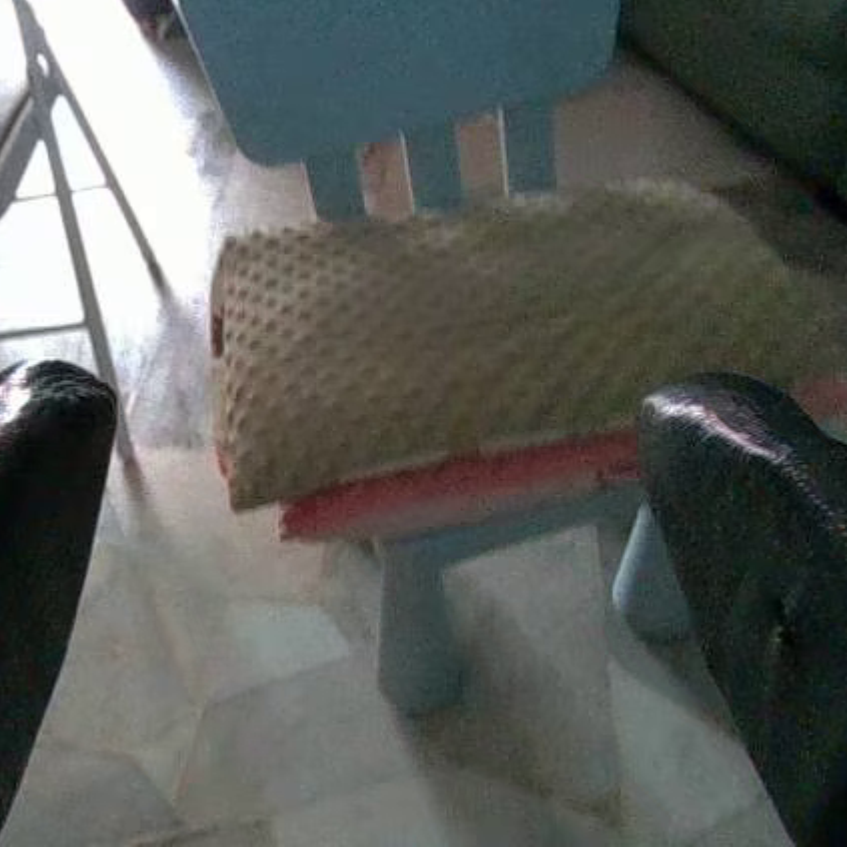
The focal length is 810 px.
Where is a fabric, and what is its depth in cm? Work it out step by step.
Pixel: (385, 347)
Endpoints: (218, 378), (778, 259)
Apparent span = sqrt((778 - 218)^2 + (378 - 259)^2) = 573 px
Actual span: about 40.8 cm
Depth = focal length * actual span / apparent span = 810 * 40.8 / 573 = 57.7 cm
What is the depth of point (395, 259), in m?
0.630
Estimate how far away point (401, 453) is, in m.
0.529
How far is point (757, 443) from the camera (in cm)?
7.9
